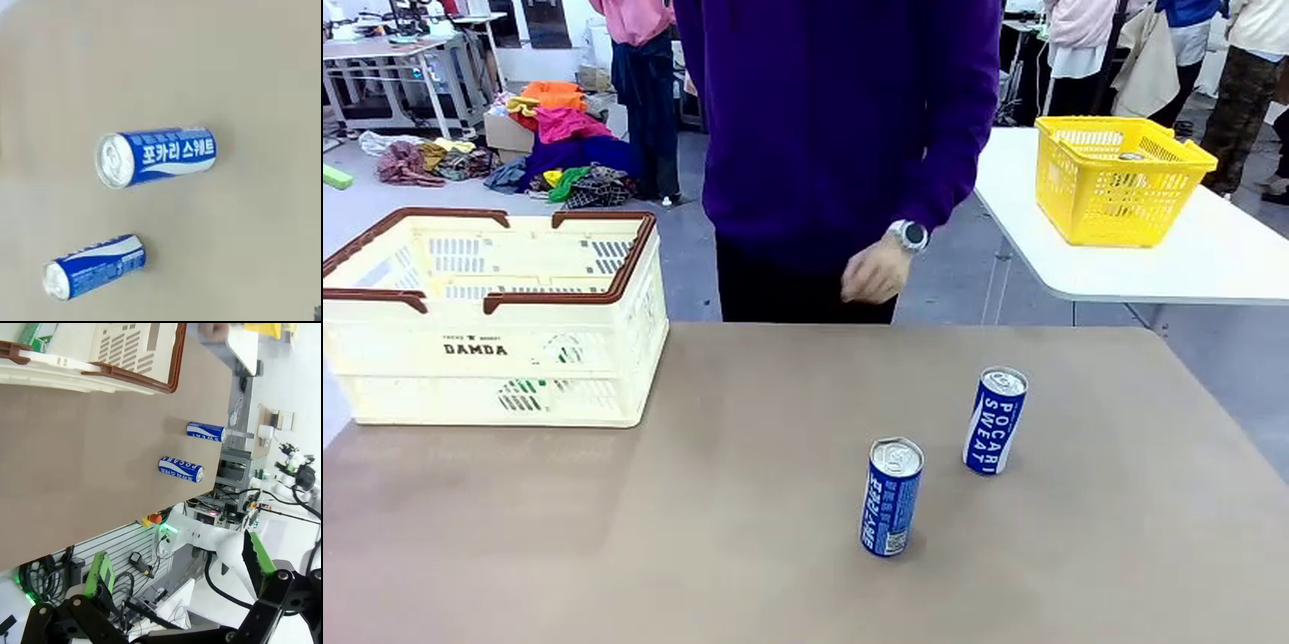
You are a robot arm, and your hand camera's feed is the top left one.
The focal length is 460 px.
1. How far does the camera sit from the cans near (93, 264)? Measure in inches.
approx. 21.4 inches
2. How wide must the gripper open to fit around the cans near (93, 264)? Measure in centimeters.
approx. 5.1 centimeters
